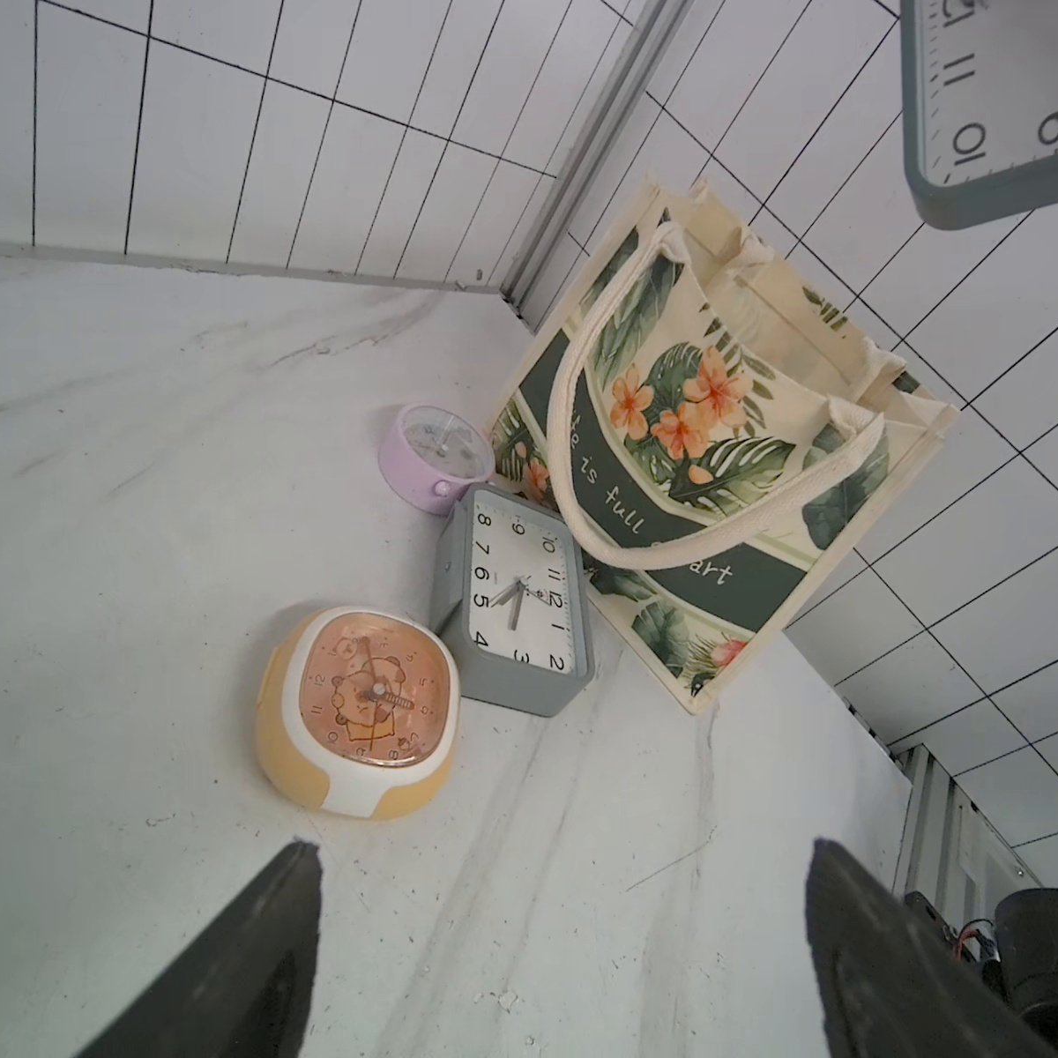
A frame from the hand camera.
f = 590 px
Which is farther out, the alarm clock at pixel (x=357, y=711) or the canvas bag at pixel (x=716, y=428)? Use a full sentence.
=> When the alarm clock at pixel (x=357, y=711) and the canvas bag at pixel (x=716, y=428) are compared by camera distance, the farther is the canvas bag.
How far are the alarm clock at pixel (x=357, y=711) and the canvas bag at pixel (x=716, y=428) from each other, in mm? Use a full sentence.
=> Measured point to point, the alarm clock at pixel (x=357, y=711) and the canvas bag at pixel (x=716, y=428) are 244mm apart.
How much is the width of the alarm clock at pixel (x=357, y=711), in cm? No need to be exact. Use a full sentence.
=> Side to side, the width of the alarm clock at pixel (x=357, y=711) is about 10cm.
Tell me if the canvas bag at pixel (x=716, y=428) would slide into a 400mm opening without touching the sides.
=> yep
